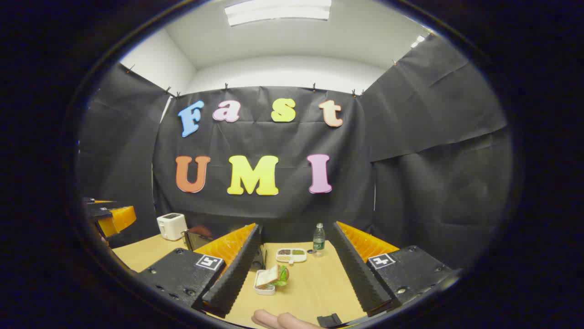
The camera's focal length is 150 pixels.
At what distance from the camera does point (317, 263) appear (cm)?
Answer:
57.0 centimeters
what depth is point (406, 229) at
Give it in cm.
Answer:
58.0 centimeters
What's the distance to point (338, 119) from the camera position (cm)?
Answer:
110.9 centimeters
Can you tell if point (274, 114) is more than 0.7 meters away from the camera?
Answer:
yes
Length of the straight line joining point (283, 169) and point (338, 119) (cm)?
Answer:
65.1 centimeters
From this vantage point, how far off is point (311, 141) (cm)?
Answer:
106.6 centimeters
